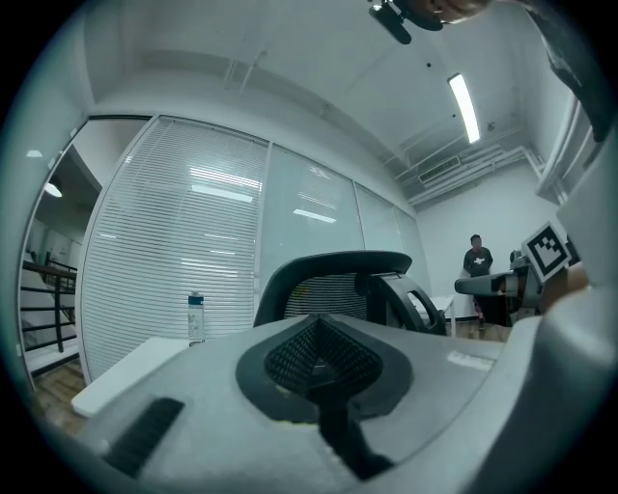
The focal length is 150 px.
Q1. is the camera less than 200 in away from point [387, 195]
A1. Yes

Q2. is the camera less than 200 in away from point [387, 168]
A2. Yes

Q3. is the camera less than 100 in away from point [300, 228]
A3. Yes

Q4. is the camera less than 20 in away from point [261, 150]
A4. No

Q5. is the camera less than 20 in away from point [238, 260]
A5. No

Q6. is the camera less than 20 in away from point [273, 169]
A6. No

